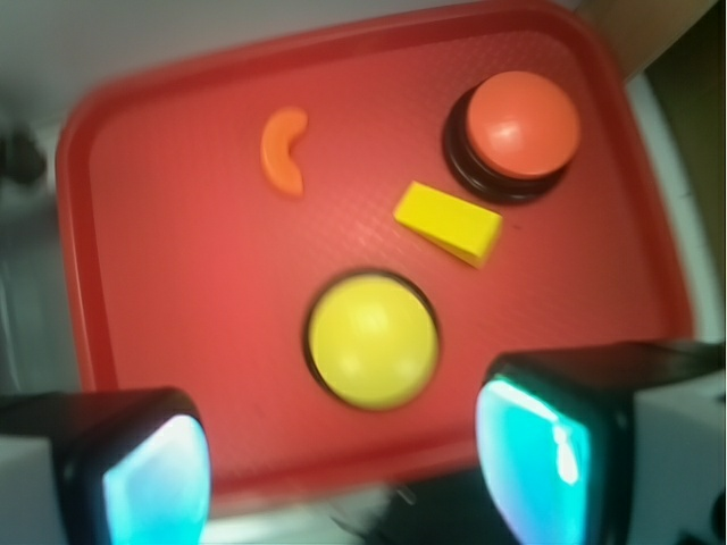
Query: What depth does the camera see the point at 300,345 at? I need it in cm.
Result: ~25.0 centimetres
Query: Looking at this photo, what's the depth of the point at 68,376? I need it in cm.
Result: ~25.9 centimetres
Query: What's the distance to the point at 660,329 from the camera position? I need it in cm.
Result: ~24.6 centimetres
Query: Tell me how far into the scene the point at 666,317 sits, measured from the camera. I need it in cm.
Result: ~24.5 centimetres
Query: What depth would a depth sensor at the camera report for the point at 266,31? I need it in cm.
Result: ~26.9 centimetres
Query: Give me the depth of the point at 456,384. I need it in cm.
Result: ~24.5 centimetres
